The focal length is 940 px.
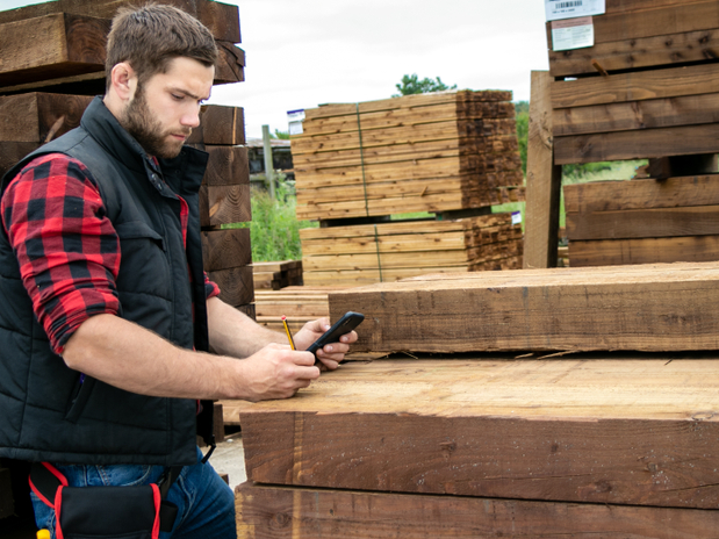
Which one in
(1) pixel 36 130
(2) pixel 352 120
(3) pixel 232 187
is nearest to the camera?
(1) pixel 36 130

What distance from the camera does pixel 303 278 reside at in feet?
30.0

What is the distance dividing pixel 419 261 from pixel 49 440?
6564 millimetres

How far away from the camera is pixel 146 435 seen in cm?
227

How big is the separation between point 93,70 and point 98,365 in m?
1.42

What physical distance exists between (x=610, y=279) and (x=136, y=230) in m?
1.14

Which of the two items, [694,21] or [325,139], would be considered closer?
[694,21]

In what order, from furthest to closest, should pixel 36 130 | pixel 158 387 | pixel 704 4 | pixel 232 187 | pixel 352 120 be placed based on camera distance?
1. pixel 352 120
2. pixel 704 4
3. pixel 232 187
4. pixel 36 130
5. pixel 158 387

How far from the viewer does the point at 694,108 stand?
477cm

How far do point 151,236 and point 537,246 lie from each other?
3.81 meters

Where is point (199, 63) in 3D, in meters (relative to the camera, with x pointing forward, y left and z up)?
(2.39, 0.41, 0.52)

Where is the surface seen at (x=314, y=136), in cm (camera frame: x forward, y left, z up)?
(906, 44, 128)

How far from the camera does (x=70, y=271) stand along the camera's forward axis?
204cm

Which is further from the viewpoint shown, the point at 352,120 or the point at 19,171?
the point at 352,120

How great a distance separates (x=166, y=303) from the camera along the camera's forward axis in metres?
2.30

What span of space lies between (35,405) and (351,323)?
0.78 metres

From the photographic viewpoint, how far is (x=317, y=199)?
9.08 metres

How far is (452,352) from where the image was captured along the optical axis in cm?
242

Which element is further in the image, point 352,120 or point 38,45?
point 352,120

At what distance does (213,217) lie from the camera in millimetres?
3618

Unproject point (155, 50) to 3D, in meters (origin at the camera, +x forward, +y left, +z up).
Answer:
(2.31, 0.50, 0.54)

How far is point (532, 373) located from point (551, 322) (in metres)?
0.20

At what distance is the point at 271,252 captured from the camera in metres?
15.0
